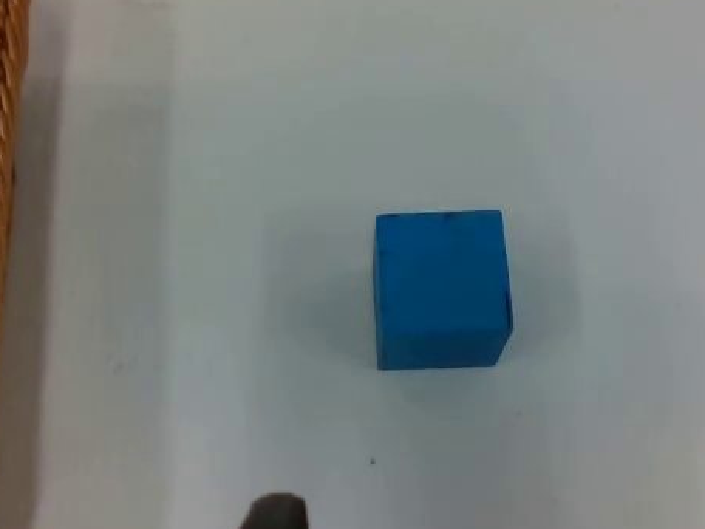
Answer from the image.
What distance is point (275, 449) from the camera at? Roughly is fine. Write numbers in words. Three hundred seventy-eight millimetres.
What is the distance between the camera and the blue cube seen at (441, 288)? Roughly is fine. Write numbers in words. Three hundred fifty-two millimetres.
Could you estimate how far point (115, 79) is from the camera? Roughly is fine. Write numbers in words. Four hundred fifty-five millimetres.
